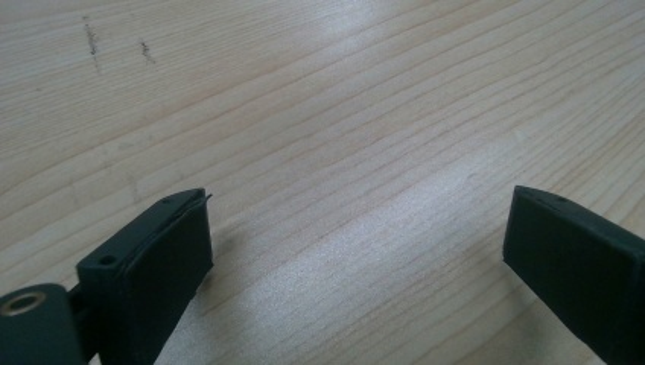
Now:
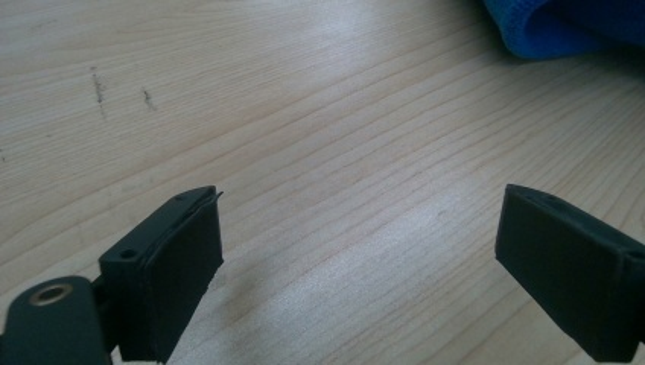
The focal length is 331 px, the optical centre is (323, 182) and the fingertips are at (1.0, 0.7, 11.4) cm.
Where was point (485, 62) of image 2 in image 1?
[519, 13]
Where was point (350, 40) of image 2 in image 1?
out of view
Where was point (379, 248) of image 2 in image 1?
[402, 213]
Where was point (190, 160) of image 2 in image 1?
[193, 116]
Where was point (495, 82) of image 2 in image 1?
[531, 35]
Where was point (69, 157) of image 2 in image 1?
[60, 112]
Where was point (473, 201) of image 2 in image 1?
[507, 163]
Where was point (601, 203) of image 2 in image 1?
out of view
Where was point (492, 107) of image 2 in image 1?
[528, 61]
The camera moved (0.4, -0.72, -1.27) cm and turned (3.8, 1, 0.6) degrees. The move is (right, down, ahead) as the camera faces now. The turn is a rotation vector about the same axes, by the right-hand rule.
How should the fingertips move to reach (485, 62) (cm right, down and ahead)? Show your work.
Match in image 1: (519, 13)
Lens distortion: small
Without the rotation = (519, 13) rotated by (-3.8, -1, -0.6) degrees = (504, 39)
Parallax in y = 39 - 62 = -23 px
Pixels from centre = 39 - 182 = -143 px
Depth = (focal length × move down - pixels from centre × move ahead) / parallax = (331 × (-0.72) - (-143) × (-1.27)) / (-23) = (-238.32 - 181.61) / (-23) = -419.93 / (-23) = 18.3 cm
Right of the camera ≈ 9.1 cm
Down from the camera ≈ -6.7 cm
Offset = (right, down, depth) - fingertips = (9.1, -6.7, 18.3) - (1.0, 0.7, 11.4) = (8.1, -7.4, 6.9) cm
Between the fingers? no
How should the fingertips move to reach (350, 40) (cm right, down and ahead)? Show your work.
Match in image 1: out of view, so can't triangulate
Depth by eye ≈ 18.6 cm
Right of the camera = (x - centre x) × depth / focal length = (350 - 323) × 18.6 / 331 = 1.5 cm
Down from the camera = (y - centre y) × depth / focal length = (40 - 182) × 18.6 / 331 = -8.0 cm
Offset = (right, down, depth) - fingertips = (1.5, -8.0, 18.6) - (1.0, 0.7, 11.4) = (0.5, -8.7, 7.2) cm
Between the fingers? no
